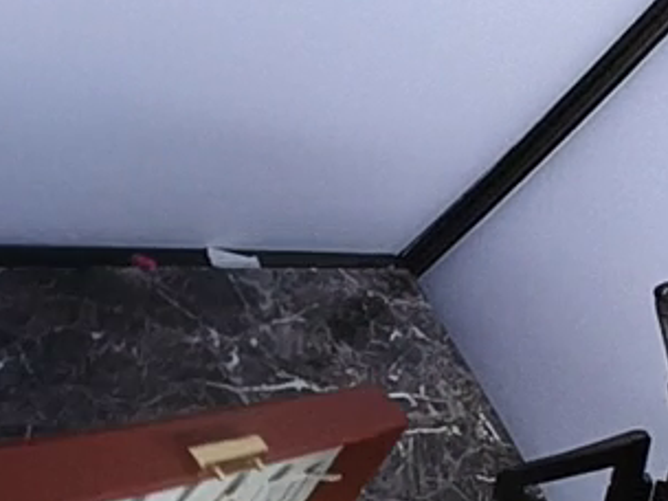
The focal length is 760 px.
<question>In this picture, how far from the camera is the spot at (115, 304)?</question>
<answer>Maybe 23 inches.</answer>
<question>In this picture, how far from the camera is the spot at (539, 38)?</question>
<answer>Maybe 29 inches.</answer>
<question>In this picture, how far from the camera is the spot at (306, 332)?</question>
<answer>Maybe 29 inches.</answer>
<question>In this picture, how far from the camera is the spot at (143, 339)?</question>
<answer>Maybe 23 inches.</answer>
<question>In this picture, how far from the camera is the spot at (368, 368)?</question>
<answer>Maybe 30 inches.</answer>
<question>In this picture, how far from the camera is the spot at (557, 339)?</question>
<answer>Maybe 36 inches.</answer>
